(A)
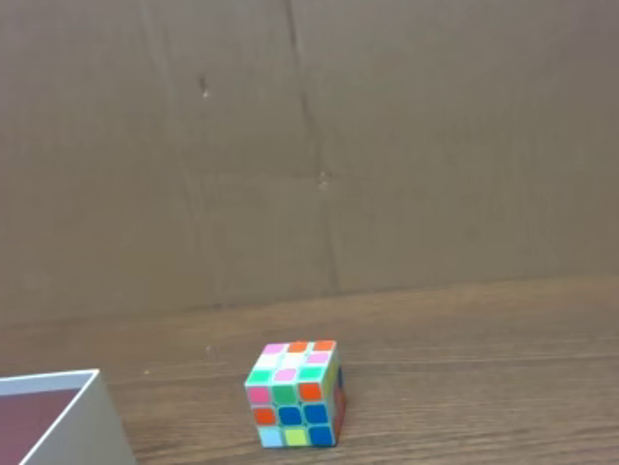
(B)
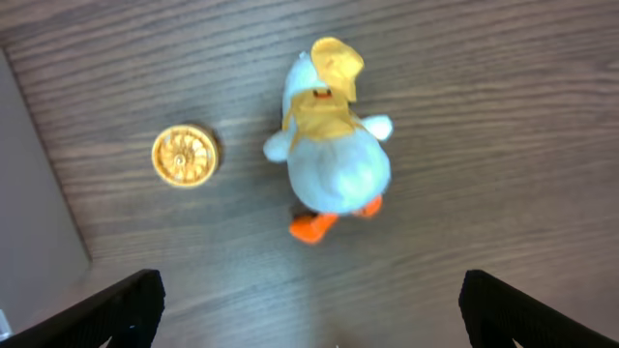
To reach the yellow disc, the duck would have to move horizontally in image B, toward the left.
